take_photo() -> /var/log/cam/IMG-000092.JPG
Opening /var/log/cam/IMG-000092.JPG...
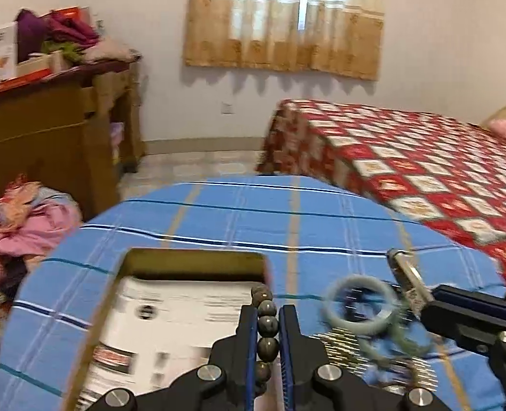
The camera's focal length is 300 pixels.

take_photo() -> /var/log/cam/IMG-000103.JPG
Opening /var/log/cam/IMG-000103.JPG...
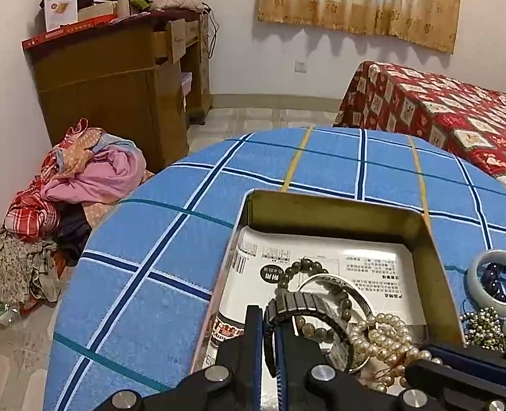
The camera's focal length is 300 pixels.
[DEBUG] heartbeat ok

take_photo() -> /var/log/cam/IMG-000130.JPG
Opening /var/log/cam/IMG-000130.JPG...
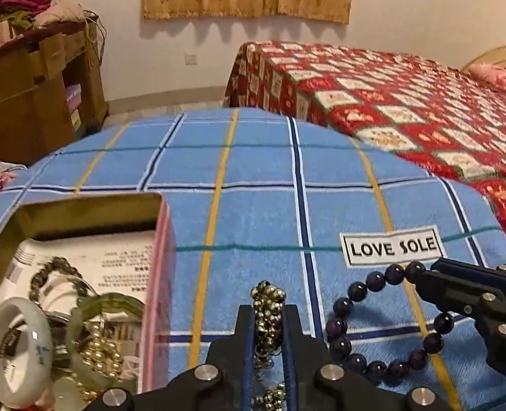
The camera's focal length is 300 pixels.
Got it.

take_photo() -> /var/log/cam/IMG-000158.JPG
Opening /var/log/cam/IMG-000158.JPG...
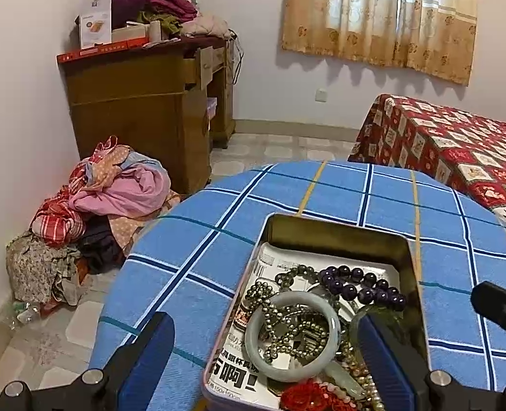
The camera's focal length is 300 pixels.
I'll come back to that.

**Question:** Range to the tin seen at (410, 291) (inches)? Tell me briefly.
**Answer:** 9.1 inches.

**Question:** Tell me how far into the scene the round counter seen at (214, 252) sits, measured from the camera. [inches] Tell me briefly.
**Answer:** 12.1 inches or so.

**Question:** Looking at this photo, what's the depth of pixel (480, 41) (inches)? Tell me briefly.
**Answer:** It's about 61.8 inches away.

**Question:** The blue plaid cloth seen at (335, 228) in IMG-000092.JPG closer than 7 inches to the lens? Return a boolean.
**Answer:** False

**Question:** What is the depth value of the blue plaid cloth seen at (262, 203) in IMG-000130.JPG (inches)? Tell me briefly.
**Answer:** 10.8 inches or so.

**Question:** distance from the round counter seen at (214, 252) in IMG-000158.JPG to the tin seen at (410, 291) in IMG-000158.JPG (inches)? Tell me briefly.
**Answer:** roughly 7.8 inches

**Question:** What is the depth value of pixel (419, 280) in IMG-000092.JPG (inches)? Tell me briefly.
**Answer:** Roughly 5.4 inches.

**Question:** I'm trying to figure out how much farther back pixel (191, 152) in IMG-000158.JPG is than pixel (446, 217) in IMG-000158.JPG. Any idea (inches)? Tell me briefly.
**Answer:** About 36.6 inches further away.

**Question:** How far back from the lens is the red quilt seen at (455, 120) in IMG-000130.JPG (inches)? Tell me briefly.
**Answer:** It's roughly 21.8 inches from the lens.

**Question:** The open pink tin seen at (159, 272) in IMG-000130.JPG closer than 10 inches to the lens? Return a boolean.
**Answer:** True

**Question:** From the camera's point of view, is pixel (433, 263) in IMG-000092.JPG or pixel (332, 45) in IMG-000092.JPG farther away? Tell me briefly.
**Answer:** Pixel (332, 45) in IMG-000092.JPG is the more distant one.

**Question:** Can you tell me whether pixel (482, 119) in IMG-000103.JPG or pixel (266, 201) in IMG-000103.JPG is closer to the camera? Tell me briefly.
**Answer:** Pixel (266, 201) in IMG-000103.JPG is closest.

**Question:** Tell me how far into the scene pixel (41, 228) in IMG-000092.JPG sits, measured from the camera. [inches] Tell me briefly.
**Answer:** Somewhere near 36.4 inches.

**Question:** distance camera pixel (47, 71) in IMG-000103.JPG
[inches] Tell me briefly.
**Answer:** That's 36.6 inches.

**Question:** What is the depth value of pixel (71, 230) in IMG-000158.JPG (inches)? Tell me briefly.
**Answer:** It's 37.3 inches away.

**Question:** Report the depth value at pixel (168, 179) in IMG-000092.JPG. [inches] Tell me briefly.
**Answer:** Depth: 75.5 inches.

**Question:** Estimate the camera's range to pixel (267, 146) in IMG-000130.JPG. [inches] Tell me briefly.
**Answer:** Looks like 13.9 inches.

